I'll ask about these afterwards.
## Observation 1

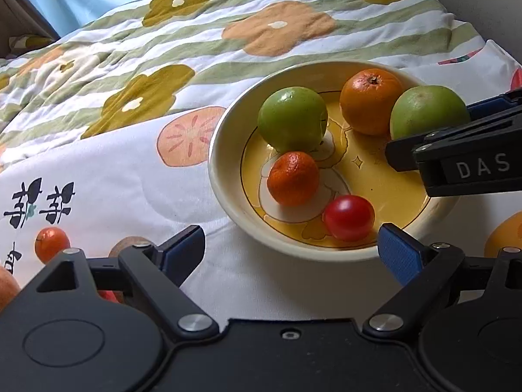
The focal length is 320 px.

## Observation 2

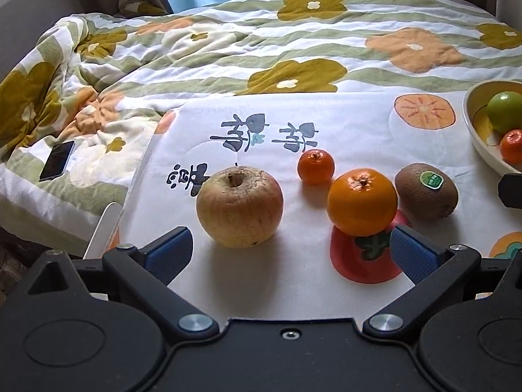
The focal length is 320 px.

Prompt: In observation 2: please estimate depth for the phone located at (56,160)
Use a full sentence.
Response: The distance from the camera to the phone located at (56,160) is 0.687 meters.

